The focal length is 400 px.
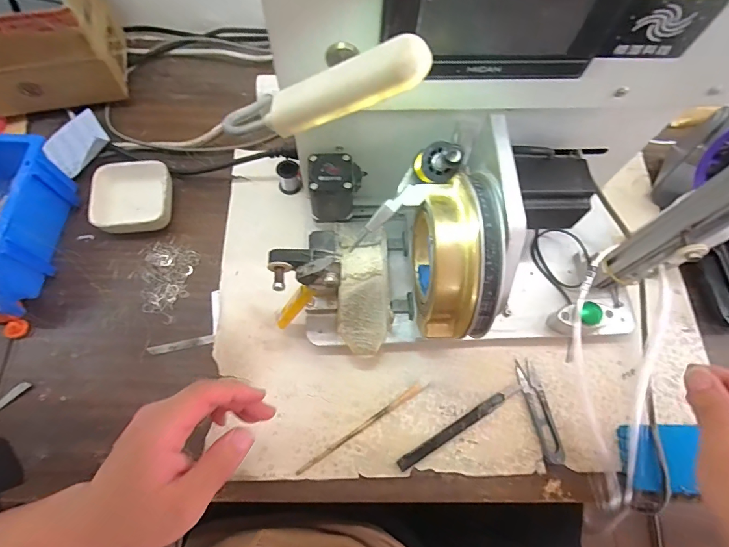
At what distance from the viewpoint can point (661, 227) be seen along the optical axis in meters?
0.344

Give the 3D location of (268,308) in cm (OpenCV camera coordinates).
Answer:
(-10.5, 3.9, 43.9)

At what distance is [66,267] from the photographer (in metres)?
0.459

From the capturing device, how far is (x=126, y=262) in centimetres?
46.6

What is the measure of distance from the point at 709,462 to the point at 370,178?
0.373m

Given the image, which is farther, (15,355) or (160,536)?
(15,355)

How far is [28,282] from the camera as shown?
0.433 meters

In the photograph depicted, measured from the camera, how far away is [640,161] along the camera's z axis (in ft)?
1.755

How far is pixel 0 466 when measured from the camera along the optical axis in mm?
288

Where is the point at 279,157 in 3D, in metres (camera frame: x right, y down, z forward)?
(-0.102, -0.138, 0.488)

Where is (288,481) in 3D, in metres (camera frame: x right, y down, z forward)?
(-0.074, 0.201, 0.382)

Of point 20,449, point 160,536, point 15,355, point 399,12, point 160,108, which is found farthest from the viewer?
point 160,108

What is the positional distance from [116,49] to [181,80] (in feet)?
0.295

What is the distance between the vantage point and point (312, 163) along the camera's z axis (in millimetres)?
392

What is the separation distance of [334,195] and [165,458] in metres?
0.255

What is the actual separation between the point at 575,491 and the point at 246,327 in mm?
369

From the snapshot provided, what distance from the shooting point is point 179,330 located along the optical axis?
440 mm

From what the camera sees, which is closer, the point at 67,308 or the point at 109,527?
the point at 109,527

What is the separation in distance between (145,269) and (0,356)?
16.2 centimetres

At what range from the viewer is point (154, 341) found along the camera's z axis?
43.1cm

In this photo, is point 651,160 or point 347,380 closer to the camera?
point 347,380

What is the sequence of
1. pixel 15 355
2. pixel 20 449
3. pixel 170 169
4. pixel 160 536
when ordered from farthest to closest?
pixel 170 169 → pixel 15 355 → pixel 20 449 → pixel 160 536

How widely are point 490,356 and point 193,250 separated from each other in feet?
1.178
